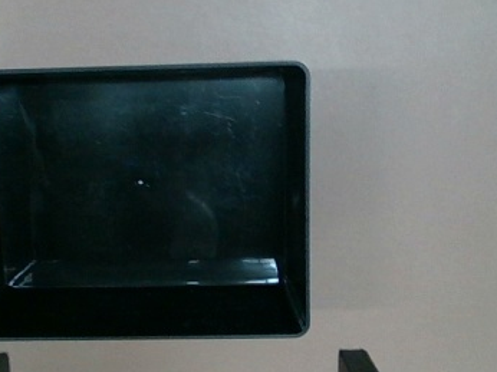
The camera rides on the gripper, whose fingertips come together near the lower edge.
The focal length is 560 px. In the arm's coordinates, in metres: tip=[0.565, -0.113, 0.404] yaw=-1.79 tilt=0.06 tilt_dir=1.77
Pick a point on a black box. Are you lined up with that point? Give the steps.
Black box: at (300, 197)
Where the gripper would land: (219, 159)
Gap right in the image ≈ 0.074 m
Gap up in the image ≈ -0.024 m
Image right, in the arm's axes = (cos(yaw), sin(yaw)) = (cos(-1.79), sin(-1.79)) = (-0.217, -0.976)
Image up, in the arm's axes = (-sin(yaw), cos(yaw)) = (0.976, -0.217)
Move = gap right × image right + gap up × image up = 0.074 × (-0.217, -0.976) + (-0.024) × (0.976, -0.217) = (-0.039, -0.067) m
New position = tip + move = (0.565, -0.113) + (-0.039, -0.067) = (0.526, -0.180) m
Distance to move = √((-0.039)² + (-0.067)²) = 0.078 m
Lined up (within 0.02 m)? 0.078 ≥ 0.02, so no
